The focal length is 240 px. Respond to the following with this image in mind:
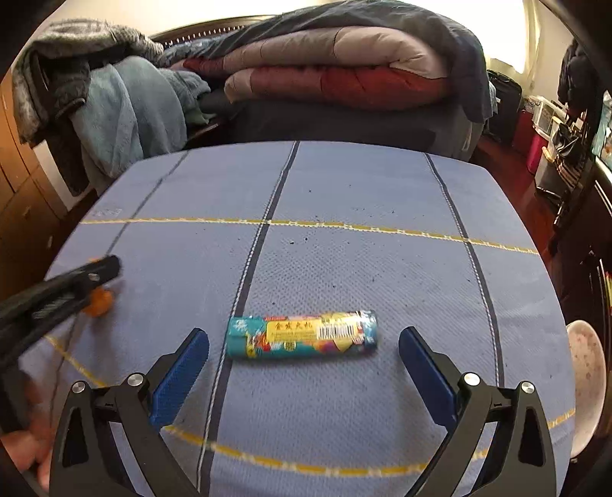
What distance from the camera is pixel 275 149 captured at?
261 millimetres

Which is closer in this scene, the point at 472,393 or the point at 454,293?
the point at 472,393

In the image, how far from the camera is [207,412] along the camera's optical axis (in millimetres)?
99

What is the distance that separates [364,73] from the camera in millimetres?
282

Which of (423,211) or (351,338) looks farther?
(423,211)

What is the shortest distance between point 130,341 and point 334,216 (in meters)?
0.18

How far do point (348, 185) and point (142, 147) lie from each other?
50.1cm

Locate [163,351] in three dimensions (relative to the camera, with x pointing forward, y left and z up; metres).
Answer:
(0.120, 0.087, -0.055)

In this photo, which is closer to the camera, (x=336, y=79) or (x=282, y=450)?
(x=282, y=450)

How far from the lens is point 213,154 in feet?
0.90

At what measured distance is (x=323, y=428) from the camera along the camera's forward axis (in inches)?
3.66

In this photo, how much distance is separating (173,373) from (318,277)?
0.10 metres

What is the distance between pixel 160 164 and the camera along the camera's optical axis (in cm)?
28.4

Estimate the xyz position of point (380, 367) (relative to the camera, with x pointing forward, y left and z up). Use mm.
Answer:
(110, -41, -55)

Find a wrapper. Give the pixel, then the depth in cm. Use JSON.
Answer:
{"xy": [301, 335], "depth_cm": 11.3}

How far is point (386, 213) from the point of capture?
179mm

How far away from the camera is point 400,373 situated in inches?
4.17

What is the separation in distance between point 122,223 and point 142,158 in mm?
314

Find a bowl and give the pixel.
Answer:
(587,386)
